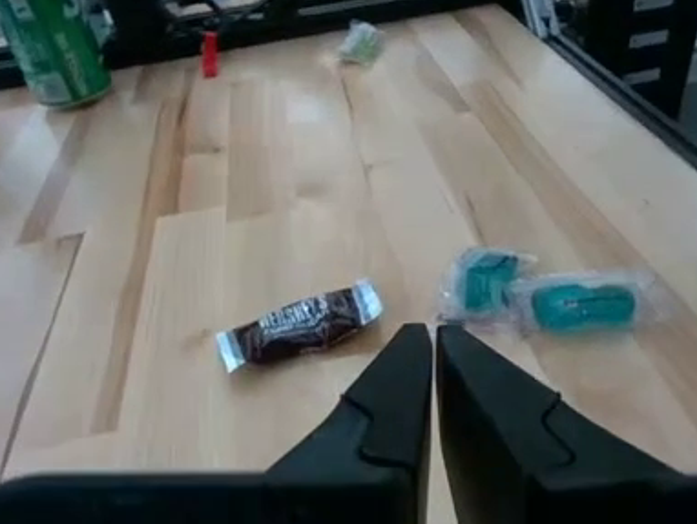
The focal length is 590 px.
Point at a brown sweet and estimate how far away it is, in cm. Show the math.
Pixel: (298, 331)
Edges: (220, 351), (380, 303)
Size in pixels = sqrt((380 - 220)^2 + (351 - 303)^2) = 167 px
Real size: about 7.5 cm
Depth = focal length * real size / size in pixels = 590 * 7.5 / 167 = 26.5 cm
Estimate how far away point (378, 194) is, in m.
0.357
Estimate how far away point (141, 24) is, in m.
0.558
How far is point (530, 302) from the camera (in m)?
0.266
